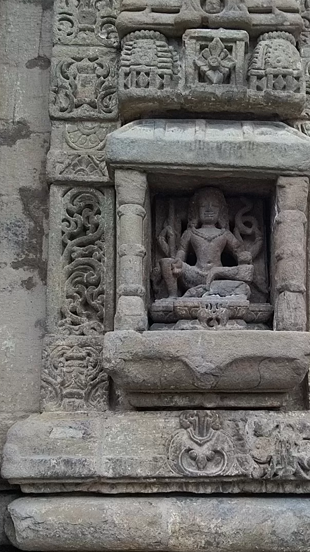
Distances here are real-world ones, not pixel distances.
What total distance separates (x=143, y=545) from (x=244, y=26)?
257 cm

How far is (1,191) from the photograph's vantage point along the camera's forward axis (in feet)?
12.6

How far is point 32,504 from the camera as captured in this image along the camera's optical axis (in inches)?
123

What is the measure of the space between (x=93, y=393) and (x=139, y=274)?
65 centimetres

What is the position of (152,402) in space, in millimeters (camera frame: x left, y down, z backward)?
(9, 599, -3287)

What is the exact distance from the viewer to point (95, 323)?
3.52 metres

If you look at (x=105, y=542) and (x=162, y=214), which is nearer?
(x=105, y=542)

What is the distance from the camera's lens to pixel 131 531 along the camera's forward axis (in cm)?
305

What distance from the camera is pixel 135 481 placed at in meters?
3.11

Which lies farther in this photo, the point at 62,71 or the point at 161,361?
the point at 62,71

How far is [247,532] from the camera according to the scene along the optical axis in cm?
302

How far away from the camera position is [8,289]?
3.74 meters

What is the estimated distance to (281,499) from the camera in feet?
10.2

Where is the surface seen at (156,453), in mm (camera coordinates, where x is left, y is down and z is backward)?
(-8, 800, -3129)

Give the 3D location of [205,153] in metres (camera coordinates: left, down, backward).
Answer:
(-0.24, -0.58, -3.29)

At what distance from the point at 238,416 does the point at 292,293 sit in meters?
0.64

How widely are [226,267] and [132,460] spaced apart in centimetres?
103

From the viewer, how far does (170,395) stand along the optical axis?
10.8 feet

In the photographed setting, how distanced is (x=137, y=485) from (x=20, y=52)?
2.46 meters

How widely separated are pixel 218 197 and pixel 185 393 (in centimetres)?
100
